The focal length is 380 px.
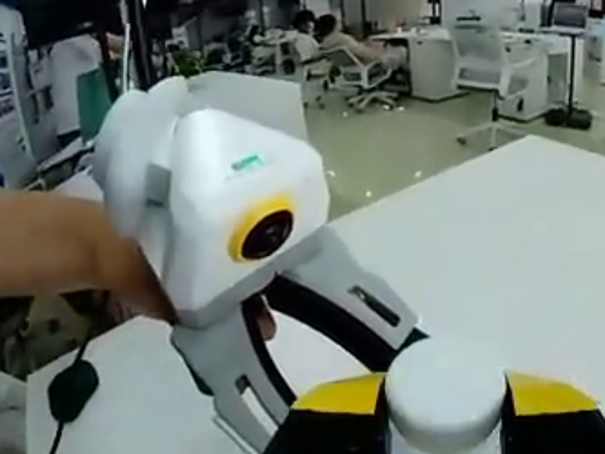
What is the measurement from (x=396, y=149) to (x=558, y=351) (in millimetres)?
2675

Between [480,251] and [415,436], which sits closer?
[415,436]

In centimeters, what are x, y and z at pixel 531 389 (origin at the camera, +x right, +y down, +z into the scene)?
(5.8, 4.6, 8.4)

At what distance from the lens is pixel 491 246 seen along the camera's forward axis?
499 mm

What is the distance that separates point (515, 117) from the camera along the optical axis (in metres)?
2.86

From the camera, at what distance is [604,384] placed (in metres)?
0.27

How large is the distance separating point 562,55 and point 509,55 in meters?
0.83

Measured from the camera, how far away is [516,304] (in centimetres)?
39.7

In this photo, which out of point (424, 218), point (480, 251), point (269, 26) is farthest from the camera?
point (269, 26)

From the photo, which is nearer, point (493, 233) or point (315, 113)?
point (493, 233)

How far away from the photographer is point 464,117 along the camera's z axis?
10.702 feet

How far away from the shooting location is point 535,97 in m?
2.75

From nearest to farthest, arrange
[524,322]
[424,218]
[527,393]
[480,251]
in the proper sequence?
1. [527,393]
2. [524,322]
3. [480,251]
4. [424,218]

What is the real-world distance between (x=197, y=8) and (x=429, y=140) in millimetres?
4237

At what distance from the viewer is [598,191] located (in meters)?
0.55

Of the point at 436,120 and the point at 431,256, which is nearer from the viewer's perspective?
the point at 431,256

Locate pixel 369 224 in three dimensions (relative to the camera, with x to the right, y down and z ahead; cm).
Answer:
(11.1, -0.4, 62.5)

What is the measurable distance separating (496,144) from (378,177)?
99.0 cm

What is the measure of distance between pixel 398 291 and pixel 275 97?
170.4 centimetres

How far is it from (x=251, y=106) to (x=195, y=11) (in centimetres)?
408.7

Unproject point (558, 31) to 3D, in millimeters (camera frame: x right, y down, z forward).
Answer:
(2149, -1792, 2533)

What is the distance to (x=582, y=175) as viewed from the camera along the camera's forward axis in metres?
0.60

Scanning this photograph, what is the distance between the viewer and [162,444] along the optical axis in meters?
0.35
